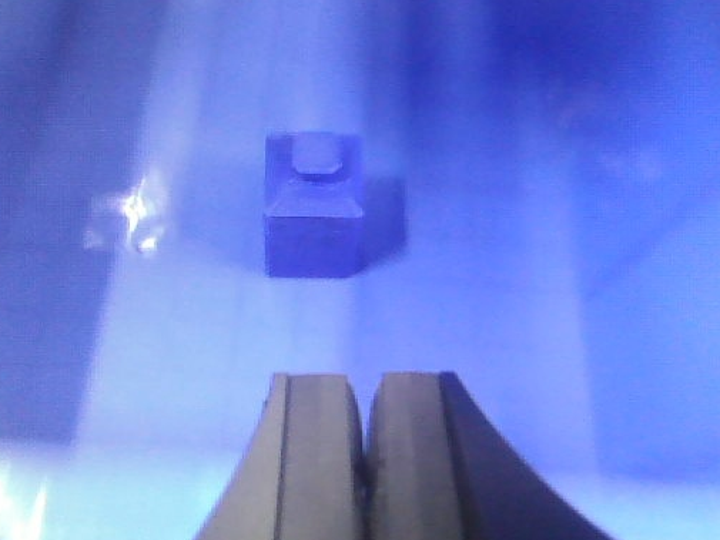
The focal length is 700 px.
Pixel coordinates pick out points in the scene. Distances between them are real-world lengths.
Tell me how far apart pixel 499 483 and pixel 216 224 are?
1.059ft

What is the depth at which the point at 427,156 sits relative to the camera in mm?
427

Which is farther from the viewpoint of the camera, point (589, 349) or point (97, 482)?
point (589, 349)

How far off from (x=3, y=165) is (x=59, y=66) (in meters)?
0.085

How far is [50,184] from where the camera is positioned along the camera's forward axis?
1.263 feet

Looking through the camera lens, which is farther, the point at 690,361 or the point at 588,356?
the point at 588,356

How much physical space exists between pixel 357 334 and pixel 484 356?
0.068m

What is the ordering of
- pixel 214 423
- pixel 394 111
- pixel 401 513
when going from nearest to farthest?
pixel 401 513 → pixel 214 423 → pixel 394 111

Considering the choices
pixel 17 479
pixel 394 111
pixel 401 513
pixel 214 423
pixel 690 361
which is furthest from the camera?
pixel 394 111

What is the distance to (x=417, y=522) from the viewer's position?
0.264 ft

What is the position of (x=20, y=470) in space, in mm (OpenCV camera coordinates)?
(-96, 57, 206)

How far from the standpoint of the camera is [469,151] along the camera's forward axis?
431mm

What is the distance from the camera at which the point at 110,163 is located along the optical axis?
0.395m

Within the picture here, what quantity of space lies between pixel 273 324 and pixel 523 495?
294mm

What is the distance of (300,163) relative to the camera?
0.307 m

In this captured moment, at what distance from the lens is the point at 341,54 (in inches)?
17.94

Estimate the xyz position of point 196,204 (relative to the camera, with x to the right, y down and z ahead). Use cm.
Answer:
(-9.1, -3.6, 39.1)

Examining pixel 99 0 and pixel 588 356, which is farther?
pixel 99 0

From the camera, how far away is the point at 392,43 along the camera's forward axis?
46.5cm

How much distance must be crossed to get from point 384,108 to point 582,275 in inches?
6.22

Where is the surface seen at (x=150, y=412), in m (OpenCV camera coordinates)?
(-0.099, 0.067, 0.341)

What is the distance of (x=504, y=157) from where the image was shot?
1.414ft

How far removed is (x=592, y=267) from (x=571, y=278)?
0.056 feet
